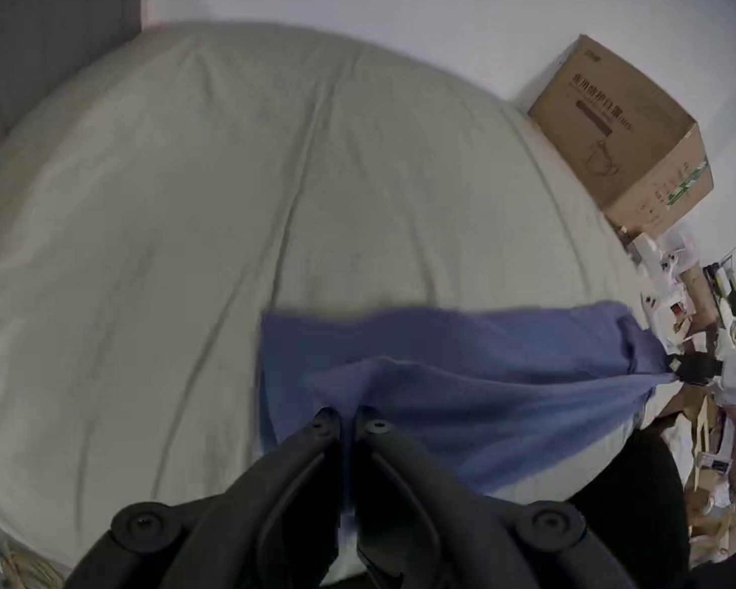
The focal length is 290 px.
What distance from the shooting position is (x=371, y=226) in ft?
0.850

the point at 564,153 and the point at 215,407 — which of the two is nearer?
the point at 215,407

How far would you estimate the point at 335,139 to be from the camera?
1.010 ft

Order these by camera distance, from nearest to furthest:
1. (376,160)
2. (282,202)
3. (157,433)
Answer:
(157,433) < (282,202) < (376,160)

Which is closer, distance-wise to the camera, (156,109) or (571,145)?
(156,109)

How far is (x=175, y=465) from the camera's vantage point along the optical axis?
0.409 ft

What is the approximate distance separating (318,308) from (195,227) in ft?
0.395

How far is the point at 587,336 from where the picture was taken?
306mm

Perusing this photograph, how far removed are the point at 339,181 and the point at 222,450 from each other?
0.254 meters

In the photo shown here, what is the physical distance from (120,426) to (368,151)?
0.358 m

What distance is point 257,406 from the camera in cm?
16.1

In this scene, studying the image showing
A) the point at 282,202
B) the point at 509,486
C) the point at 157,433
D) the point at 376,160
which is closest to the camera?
the point at 157,433

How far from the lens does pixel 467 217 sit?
32.5 cm

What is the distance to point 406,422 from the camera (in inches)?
7.14

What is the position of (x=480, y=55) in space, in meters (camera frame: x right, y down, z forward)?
(0.434, -0.872, 0.760)

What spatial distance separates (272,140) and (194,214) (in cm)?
13.1

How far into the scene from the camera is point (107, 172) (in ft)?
0.608

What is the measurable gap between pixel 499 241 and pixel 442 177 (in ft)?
0.361

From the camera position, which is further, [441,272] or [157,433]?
[441,272]

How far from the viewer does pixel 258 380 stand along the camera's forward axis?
0.552ft

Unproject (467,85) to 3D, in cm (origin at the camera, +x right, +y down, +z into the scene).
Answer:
(32.9, -66.1, 72.2)

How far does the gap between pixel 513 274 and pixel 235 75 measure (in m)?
0.484

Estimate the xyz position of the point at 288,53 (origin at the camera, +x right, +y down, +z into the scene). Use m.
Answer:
(-0.146, -0.475, 0.417)
